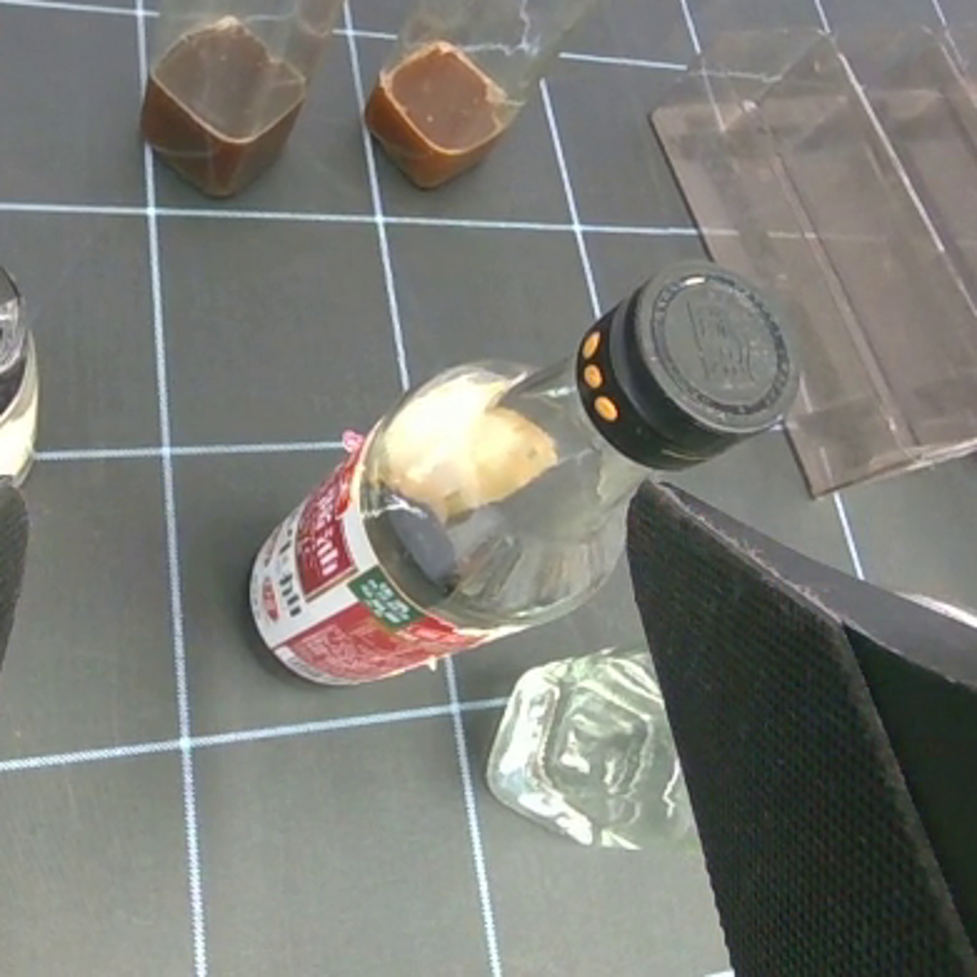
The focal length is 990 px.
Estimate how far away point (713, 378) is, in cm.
15.7
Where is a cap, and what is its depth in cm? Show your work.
Location: (685, 371)
Opposite edges: (588, 413), (778, 318)
Size in the image = sqrt((778 - 588)**2 + (413 - 318)**2) = 212 px
Real size ~ 3.5 cm
Distance from the camera = focal length * real size / size in the image = 990 * 3.5 / 212 = 16.3 cm
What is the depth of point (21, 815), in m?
0.322
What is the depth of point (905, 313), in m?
0.492
